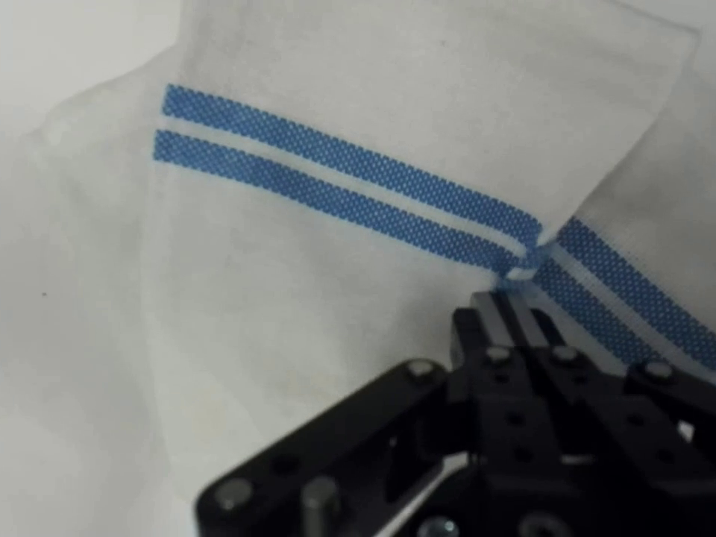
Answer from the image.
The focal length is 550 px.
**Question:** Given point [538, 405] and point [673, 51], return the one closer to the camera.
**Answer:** Point [538, 405].

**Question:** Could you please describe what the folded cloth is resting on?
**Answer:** The cloth is resting on a white surface.

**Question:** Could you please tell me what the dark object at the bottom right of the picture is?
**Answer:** A robot gripper

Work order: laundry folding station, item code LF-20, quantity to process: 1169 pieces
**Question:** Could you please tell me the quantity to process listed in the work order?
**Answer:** 1169 pieces

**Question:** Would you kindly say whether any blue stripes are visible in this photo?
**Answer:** Yes, blue stripes are visible.

